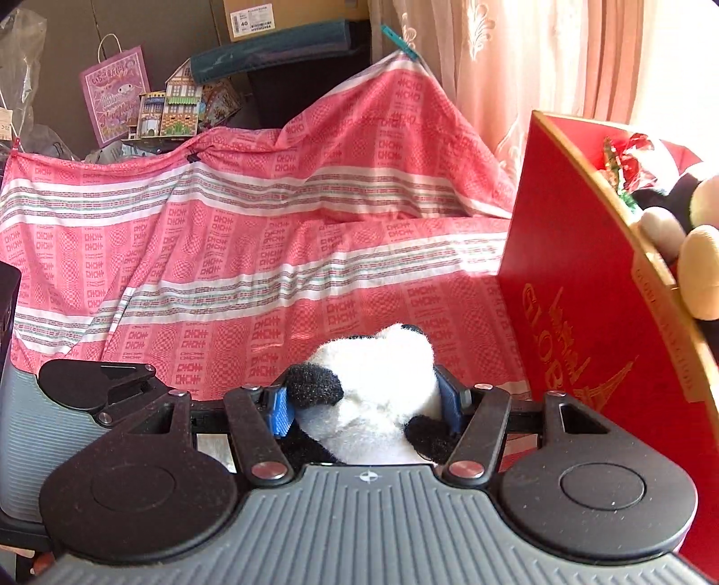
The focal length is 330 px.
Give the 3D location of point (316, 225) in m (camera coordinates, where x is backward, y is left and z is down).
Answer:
(-0.570, 0.090, -0.111)

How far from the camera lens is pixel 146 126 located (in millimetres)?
566

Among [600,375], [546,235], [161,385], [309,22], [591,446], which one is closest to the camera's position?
[591,446]

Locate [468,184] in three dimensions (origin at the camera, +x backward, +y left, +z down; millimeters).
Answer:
(-517, -164, -174)

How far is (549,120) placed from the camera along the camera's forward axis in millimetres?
258

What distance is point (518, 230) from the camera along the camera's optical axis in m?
0.36

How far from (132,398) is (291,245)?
411 millimetres

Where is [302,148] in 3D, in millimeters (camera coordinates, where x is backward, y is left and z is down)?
(-537, 114, -245)

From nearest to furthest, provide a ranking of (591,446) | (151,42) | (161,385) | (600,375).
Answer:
(591,446) → (161,385) → (600,375) → (151,42)

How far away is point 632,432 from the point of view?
14.9 centimetres

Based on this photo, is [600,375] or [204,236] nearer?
[600,375]

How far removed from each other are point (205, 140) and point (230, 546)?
0.66 metres

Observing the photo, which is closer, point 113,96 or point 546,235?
point 546,235

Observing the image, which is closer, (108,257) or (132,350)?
(132,350)

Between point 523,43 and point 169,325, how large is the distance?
67.0 cm

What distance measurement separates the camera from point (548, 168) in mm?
261

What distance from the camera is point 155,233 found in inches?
20.51

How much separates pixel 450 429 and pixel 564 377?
221 millimetres

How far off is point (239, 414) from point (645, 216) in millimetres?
225

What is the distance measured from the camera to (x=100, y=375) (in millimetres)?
135

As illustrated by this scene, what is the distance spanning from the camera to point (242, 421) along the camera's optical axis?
0.242ft

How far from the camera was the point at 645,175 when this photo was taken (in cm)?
22.2

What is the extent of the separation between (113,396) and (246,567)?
0.15 m
